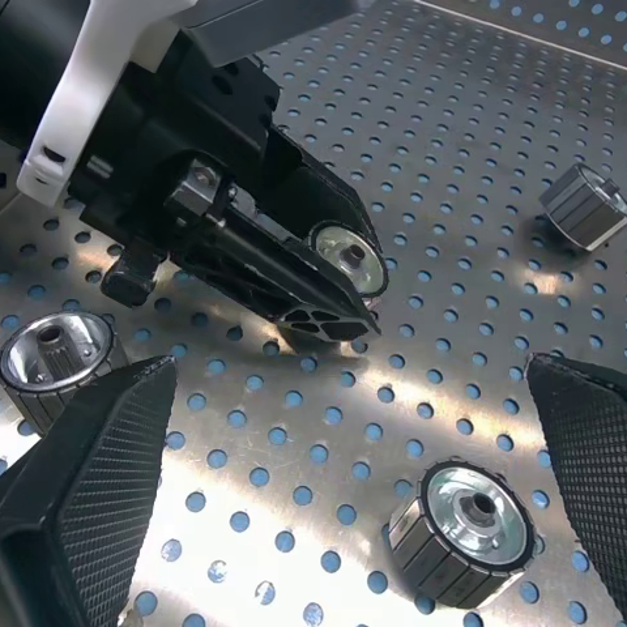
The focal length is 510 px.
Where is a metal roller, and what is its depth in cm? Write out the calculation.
Position in the image: (65, 349)
Opposite edges: (12, 398), (103, 320)
Size in the image = sqrt((103 - 12)^2 + (398 - 320)^2) = 120 px
Real size: about 3.5 cm
Depth = focal length * real size / size in the image = 510 * 3.5 / 120 = 14.9 cm
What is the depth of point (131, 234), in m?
0.147
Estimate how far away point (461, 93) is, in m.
0.317
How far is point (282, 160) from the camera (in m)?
0.182
